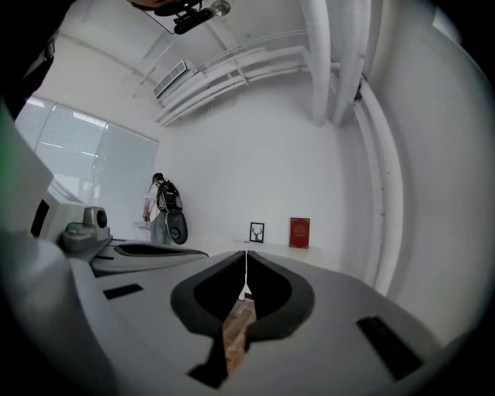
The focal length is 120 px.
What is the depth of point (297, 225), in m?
0.97
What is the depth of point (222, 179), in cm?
143.6
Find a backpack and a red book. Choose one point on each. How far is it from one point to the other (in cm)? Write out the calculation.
Backpack: pixel (164, 209), depth ≈ 129.2 cm
Red book: pixel (299, 233), depth ≈ 95.3 cm
Gap across the image ≈ 151.8 cm
Depth gap = 129.2 - 95.3 = 33.9 cm
Straight-line distance = sqrt(gap across the image^2 + depth gap^2) = sqrt(151.8^2 + 33.9^2) = 155.5 cm
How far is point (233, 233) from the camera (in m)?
1.29
